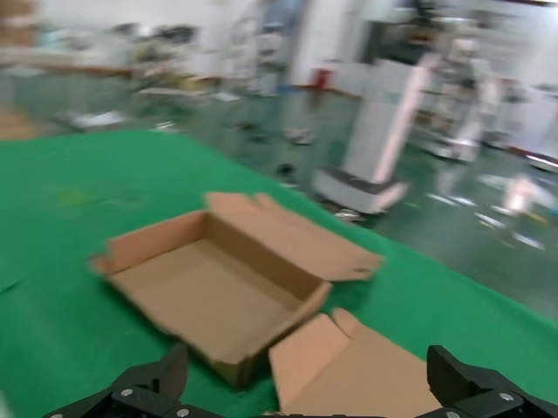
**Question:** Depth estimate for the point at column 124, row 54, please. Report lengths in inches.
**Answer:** 194.2in

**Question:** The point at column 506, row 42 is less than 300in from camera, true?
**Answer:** Yes

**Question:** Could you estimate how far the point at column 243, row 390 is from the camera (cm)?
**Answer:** 35.7cm

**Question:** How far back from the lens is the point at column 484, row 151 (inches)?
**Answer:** 238.9in

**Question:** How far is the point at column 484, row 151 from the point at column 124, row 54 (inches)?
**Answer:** 242.3in

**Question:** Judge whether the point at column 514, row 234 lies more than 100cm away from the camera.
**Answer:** Yes

